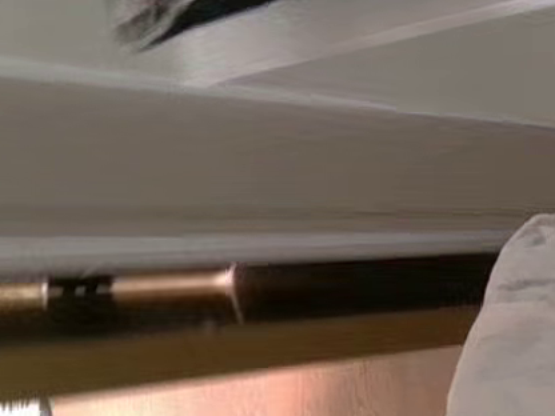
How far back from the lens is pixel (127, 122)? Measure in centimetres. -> 62.8
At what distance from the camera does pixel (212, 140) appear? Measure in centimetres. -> 66.0
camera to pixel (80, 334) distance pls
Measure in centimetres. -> 75.2
